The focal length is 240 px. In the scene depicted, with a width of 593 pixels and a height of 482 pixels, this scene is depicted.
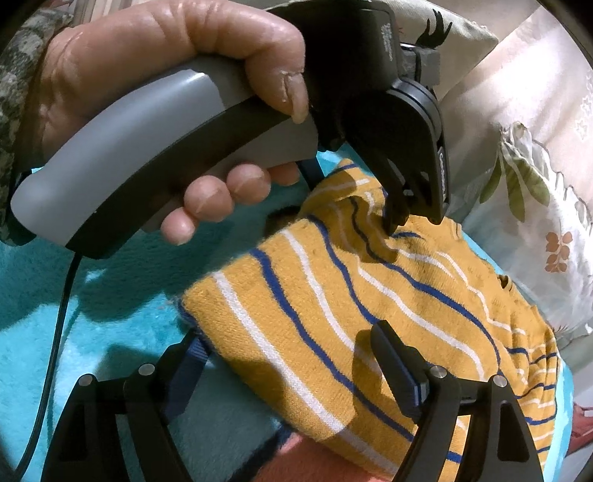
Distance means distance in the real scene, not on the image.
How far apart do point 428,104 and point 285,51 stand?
0.054 metres

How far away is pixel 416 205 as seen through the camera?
13.0 cm

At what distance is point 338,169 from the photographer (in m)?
0.224

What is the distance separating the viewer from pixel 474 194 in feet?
0.951

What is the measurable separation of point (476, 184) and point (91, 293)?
1.489 feet

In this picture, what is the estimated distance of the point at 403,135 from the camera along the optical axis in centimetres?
8.0

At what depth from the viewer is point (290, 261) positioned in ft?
0.391

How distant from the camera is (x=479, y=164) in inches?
10.47

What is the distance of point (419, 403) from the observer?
5.9 cm

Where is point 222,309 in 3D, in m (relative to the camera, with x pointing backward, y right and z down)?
(-0.093, -0.031, 0.028)

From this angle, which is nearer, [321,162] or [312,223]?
[312,223]

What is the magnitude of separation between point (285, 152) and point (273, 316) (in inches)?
2.74

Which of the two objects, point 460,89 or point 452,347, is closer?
point 452,347

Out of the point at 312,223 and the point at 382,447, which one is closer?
the point at 382,447

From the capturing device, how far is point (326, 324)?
112 millimetres

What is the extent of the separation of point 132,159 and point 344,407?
0.121 metres

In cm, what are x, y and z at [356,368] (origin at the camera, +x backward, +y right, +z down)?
(-10.1, 2.9, 6.1)

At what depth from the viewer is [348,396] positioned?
9.0 cm

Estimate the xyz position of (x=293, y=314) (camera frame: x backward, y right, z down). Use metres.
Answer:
(-0.107, -0.001, 0.034)

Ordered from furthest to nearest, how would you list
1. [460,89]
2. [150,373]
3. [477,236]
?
[477,236]
[460,89]
[150,373]

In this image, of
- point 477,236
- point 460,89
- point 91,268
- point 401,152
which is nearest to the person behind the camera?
point 401,152

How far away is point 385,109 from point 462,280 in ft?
0.486

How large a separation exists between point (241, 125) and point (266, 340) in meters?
0.083
